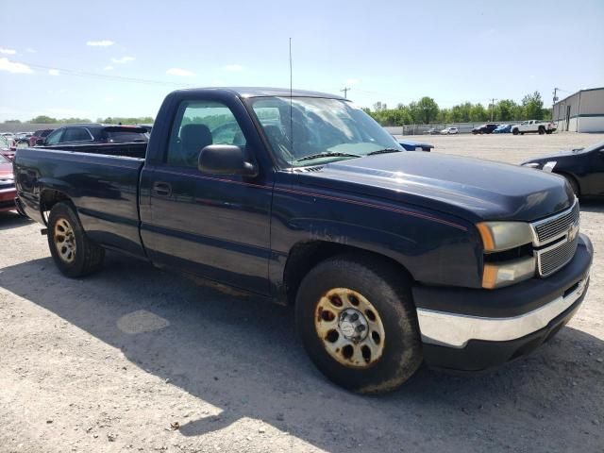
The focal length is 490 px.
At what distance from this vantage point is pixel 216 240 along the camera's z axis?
3.62 m

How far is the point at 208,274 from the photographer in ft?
12.6

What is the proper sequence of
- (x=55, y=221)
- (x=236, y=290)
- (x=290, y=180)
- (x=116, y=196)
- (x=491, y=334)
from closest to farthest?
1. (x=491, y=334)
2. (x=290, y=180)
3. (x=236, y=290)
4. (x=116, y=196)
5. (x=55, y=221)

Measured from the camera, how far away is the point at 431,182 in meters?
2.90

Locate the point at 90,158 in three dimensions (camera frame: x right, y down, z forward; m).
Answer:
(-2.05, -0.66, 4.77)

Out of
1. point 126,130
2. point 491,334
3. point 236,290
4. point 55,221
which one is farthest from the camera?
point 126,130

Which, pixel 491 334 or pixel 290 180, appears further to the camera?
pixel 290 180

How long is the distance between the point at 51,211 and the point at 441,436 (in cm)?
460

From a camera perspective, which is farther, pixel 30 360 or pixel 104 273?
pixel 104 273

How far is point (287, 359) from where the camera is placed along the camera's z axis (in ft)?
11.6

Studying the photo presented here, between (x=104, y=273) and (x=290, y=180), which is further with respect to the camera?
(x=104, y=273)

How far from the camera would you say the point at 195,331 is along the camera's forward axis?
4004 mm

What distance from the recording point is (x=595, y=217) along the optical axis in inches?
308

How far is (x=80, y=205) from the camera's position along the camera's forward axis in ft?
16.2

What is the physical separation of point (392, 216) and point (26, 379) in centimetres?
263

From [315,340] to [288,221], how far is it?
2.55ft

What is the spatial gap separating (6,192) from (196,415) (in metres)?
7.28

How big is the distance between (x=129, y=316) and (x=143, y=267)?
1532 mm

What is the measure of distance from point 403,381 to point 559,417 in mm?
888

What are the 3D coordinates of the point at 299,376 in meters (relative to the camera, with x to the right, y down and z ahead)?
(-0.02, 1.00, 3.30)

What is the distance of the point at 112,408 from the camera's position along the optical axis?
116 inches

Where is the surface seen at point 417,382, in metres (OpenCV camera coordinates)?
(0.76, 1.02, 3.23)

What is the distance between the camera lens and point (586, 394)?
3020 millimetres
